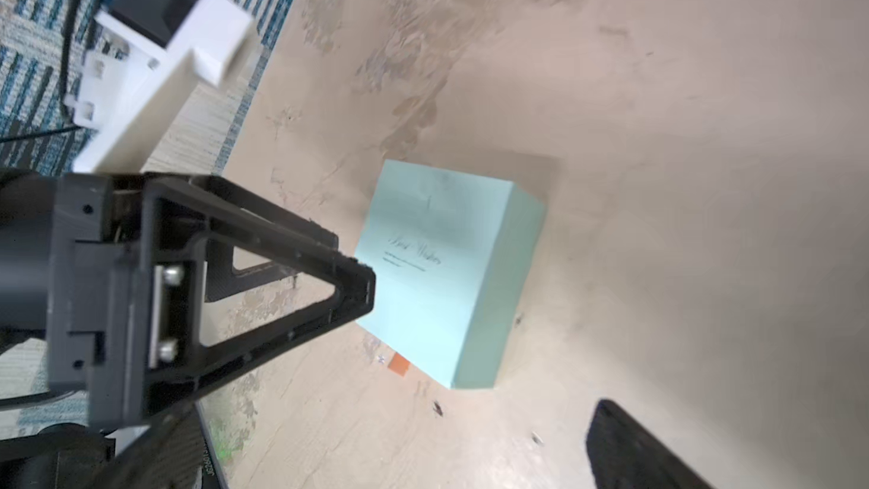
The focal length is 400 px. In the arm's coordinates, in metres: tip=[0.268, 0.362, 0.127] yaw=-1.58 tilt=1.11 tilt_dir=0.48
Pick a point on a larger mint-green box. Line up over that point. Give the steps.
Larger mint-green box: at (452, 230)
Spot straight below the gripper: (579, 422)
Gap right in the image ≈ -0.036 m
Gap up in the image ≈ 0.081 m
Image right, in the arm's axes = (cos(yaw), sin(yaw)) = (cos(-1.58), sin(-1.58)) = (-0.009, -1.000)
Image up, in the arm's axes = (-sin(yaw), cos(yaw)) = (1.000, -0.009)
Move = gap right × image right + gap up × image up = -0.036 × (-0.009, -1.000) + 0.081 × (1.000, -0.009) = (0.081, 0.035) m
Target = tip + move = (0.268, 0.362) + (0.081, 0.035) = (0.349, 0.397) m
Length of the move = √(0.081² + 0.035²) = 0.088 m
Lined up to begin with (within 0.02 m)? 0.088 ≥ 0.02, so no
